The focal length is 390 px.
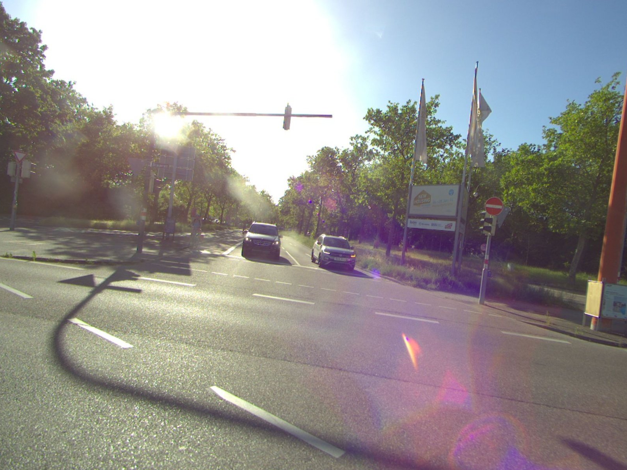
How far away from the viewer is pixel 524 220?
38572 mm

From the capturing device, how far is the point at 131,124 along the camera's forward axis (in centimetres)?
3657

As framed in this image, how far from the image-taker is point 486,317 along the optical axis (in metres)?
10.0

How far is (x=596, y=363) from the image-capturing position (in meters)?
6.40

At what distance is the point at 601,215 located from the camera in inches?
1048

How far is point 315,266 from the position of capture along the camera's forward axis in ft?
61.3

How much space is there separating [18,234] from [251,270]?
10389 mm

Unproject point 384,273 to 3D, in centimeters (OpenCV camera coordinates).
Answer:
(338, 178, 1814)

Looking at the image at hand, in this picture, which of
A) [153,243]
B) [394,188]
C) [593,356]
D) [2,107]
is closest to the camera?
[593,356]

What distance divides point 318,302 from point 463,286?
338 inches

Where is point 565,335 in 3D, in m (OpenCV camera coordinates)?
(6.04, 2.32, 8.87)

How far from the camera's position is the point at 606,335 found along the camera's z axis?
920 cm

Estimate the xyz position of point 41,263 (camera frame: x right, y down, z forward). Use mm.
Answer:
(-6905, 694, 10269)

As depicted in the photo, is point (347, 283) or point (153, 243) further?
point (153, 243)

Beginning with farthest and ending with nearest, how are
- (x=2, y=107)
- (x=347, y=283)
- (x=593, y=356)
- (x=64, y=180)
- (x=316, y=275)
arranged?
(x=64, y=180), (x=2, y=107), (x=316, y=275), (x=347, y=283), (x=593, y=356)

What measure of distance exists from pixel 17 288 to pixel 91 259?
190 inches

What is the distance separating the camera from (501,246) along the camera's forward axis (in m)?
61.6

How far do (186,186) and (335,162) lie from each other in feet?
69.2

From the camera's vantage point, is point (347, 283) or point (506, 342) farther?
point (347, 283)

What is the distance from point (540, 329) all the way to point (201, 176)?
38.1 meters

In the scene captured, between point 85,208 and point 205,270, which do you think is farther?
point 85,208

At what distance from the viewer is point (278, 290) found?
34.3 ft

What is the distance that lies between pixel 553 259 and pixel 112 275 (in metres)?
54.2
